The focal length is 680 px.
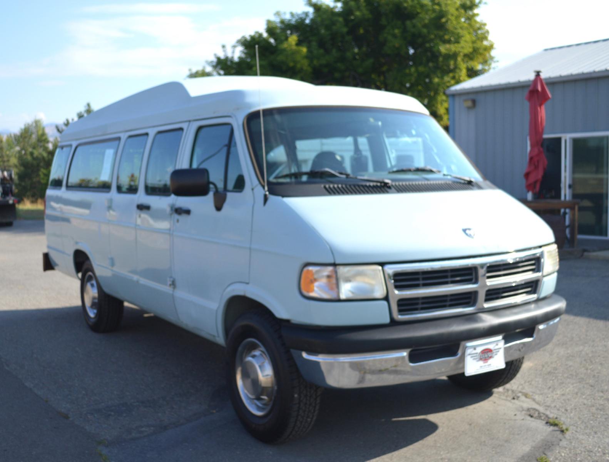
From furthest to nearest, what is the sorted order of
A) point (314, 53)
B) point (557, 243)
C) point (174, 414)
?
point (314, 53) > point (557, 243) > point (174, 414)

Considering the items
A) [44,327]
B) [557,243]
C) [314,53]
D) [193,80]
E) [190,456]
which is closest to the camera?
[190,456]

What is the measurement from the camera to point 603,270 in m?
10.7

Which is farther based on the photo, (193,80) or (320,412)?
(193,80)

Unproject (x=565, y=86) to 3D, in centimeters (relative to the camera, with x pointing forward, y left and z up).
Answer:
(1505, -576, 318)

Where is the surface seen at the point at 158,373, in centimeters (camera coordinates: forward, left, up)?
(579, 124, -121)

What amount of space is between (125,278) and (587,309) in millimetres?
5181

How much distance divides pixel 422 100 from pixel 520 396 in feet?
69.8

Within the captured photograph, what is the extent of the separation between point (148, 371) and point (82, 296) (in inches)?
82.5

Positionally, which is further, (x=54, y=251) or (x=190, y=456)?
(x=54, y=251)

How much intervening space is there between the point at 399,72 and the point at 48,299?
61.0 feet

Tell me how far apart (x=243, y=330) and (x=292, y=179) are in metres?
1.01

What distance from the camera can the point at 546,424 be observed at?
4.45 meters

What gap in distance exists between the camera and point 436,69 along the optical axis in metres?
25.0

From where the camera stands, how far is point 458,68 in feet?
82.2

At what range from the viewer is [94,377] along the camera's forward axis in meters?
5.68

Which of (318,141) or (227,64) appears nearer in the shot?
(318,141)

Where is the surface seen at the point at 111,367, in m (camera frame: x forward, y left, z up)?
(5.96, 1.69, -1.19)

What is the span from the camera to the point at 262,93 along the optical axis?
4707 millimetres

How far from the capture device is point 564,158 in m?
15.3

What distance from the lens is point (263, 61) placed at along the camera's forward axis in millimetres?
25672

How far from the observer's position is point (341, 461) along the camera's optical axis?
12.9ft

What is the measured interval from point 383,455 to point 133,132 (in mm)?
3818
